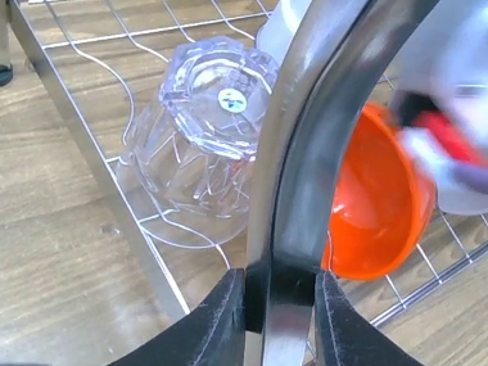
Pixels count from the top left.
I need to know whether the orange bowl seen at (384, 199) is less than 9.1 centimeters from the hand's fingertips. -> No
